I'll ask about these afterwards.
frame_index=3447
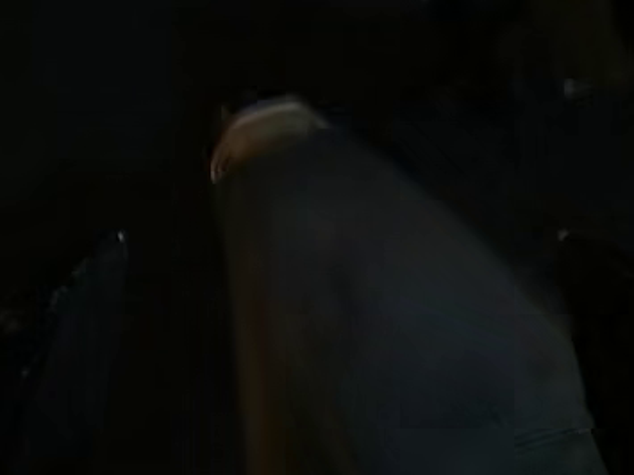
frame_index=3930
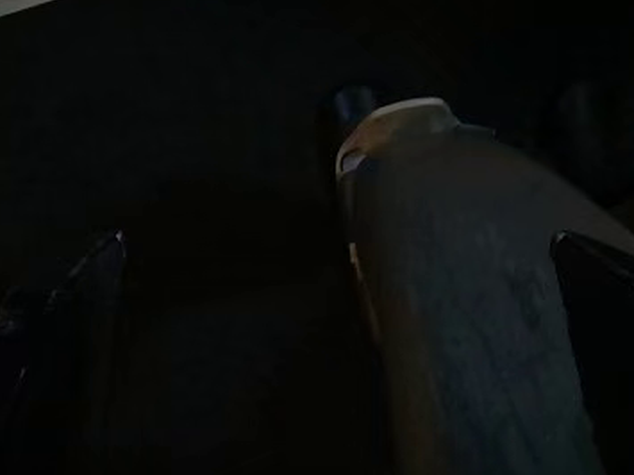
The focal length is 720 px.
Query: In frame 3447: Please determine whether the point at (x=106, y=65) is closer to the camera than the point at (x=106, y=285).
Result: no
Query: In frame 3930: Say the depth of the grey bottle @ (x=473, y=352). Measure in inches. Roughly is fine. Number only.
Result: 5
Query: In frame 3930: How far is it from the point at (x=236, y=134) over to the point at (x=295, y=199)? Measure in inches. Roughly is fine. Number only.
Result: 3
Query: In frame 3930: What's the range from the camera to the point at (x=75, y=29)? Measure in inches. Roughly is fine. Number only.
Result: 22
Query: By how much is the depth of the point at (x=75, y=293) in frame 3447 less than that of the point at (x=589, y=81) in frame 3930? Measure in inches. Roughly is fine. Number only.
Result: 20
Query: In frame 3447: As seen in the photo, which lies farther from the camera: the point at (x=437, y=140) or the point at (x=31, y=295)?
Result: point at (x=437, y=140)
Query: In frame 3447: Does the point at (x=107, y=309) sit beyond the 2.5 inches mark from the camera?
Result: yes
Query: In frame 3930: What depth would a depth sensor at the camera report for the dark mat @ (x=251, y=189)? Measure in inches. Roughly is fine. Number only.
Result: 24
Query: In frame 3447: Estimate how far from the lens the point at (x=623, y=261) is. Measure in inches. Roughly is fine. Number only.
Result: 4
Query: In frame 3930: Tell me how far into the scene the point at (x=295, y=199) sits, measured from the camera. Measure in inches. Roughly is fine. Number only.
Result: 24
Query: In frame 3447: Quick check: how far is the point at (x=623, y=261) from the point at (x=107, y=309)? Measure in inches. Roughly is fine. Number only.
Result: 3
